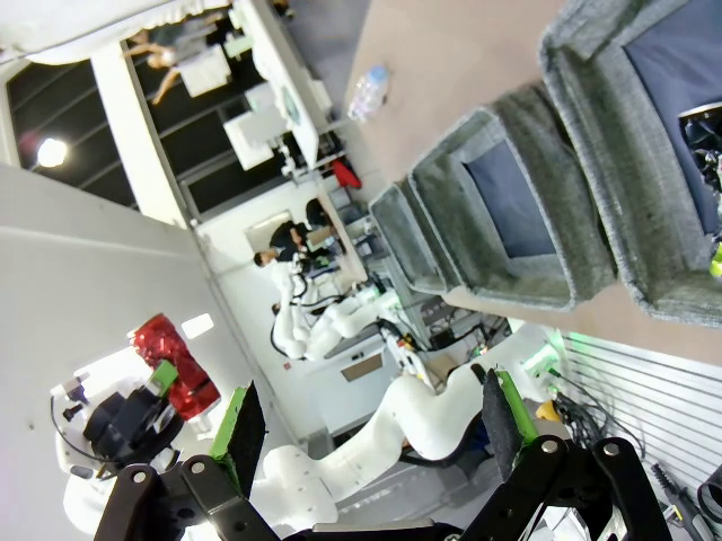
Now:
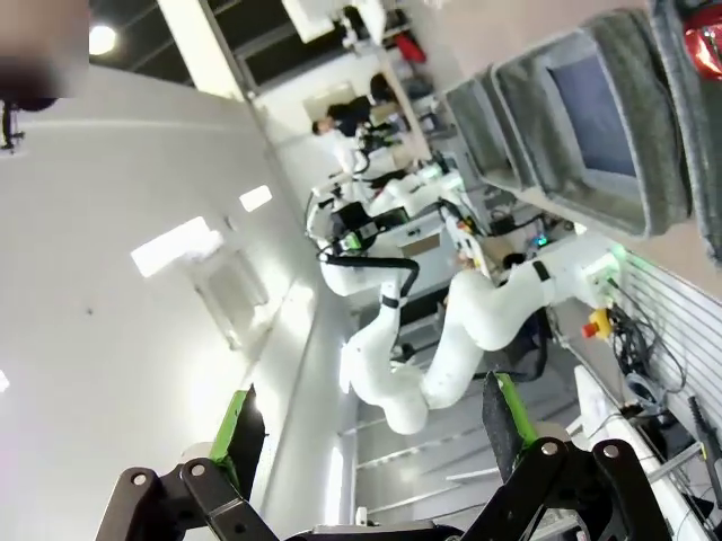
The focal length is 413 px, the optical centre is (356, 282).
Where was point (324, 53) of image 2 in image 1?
[264, 182]
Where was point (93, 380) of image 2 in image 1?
[33, 496]
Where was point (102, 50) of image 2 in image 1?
[52, 163]
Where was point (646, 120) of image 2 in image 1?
[556, 186]
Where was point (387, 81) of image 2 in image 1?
[322, 206]
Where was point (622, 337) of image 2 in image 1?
[572, 425]
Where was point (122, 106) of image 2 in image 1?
[67, 223]
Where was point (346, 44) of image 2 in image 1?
[285, 172]
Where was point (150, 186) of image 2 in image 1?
[92, 307]
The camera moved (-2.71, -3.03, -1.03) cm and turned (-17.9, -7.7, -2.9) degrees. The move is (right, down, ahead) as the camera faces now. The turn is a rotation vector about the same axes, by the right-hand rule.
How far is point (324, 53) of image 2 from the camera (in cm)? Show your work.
In image 1: (264, 182)
Lens distortion: too large to triangulate
Depth by eye: about 526.5 cm
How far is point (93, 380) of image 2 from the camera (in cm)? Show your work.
In image 1: (33, 496)
Lens distortion: too large to triangulate
Depth by eye: about 153.7 cm
